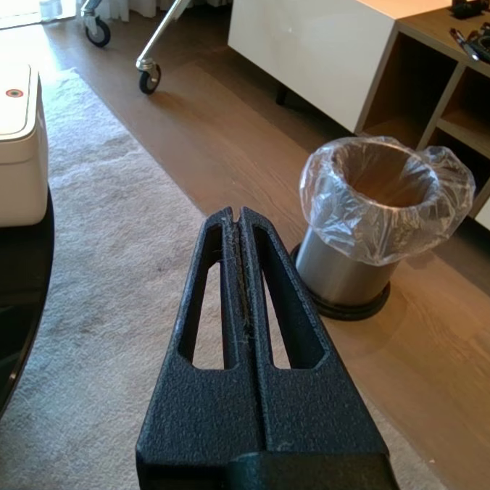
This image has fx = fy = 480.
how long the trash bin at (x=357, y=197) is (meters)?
My estimate is 0.360 meters.
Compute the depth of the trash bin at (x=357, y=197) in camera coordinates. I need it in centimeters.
78.6 centimeters, roughly.
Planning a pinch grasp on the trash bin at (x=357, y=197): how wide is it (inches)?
Close to 9.0 inches.
